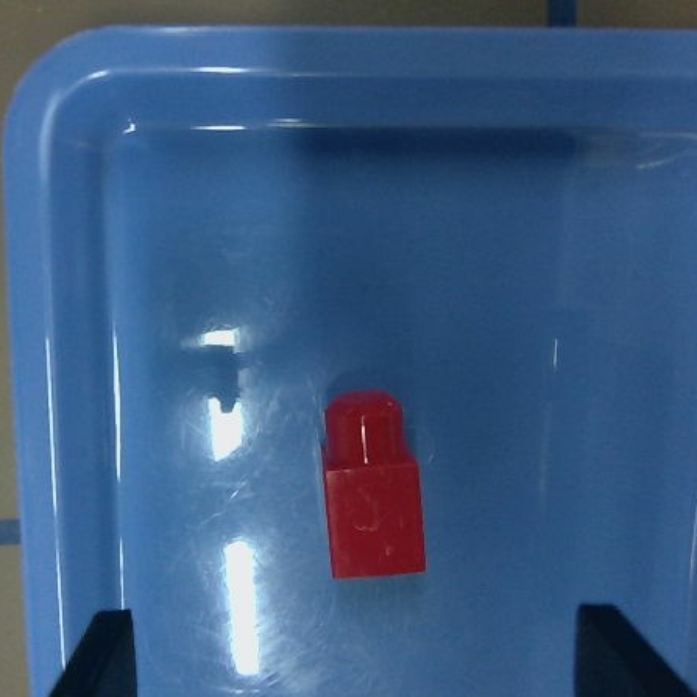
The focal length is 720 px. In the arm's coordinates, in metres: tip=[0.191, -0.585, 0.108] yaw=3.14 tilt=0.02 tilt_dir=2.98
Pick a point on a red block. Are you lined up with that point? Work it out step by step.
Red block: pixel (371, 470)
Going straight down, the gripper lands at: (329, 513)
Offset right in the image ≈ 0.014 m
Offset up in the image ≈ 0.014 m
Image right, in the arm's axes = (cos(yaw), sin(yaw)) = (cos(3.14), sin(3.14)) = (-1.000, 0.002)
Image up, in the arm's axes = (-sin(yaw), cos(yaw)) = (-0.002, -1.000)
Move = offset right * image right + offset up * image up = 0.014 * (-1.000, 0.002) + 0.014 * (-0.002, -1.000) = (-0.014, -0.014) m
Target = tip + move = (0.191, -0.585) + (-0.014, -0.014) = (0.177, -0.599) m
Length of the move = sqrt((-0.014)^2 + (-0.014)^2) = 0.01980 m
Lined up (within 0.02 m)? 0.01980 < 0.02, so yes
